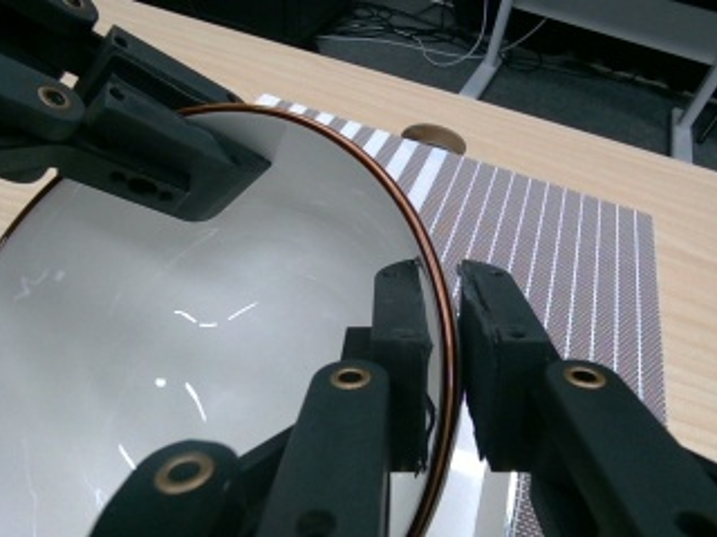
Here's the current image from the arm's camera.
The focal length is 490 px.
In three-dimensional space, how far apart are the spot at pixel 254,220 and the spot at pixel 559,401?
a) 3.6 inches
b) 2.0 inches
a
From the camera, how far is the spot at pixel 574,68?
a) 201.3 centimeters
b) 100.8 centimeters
a
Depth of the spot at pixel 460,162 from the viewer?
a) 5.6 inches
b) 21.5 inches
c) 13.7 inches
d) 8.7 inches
c
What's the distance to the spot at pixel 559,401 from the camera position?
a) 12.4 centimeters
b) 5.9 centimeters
b
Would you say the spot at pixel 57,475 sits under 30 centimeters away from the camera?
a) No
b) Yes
b
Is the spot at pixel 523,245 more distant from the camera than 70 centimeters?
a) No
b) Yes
a
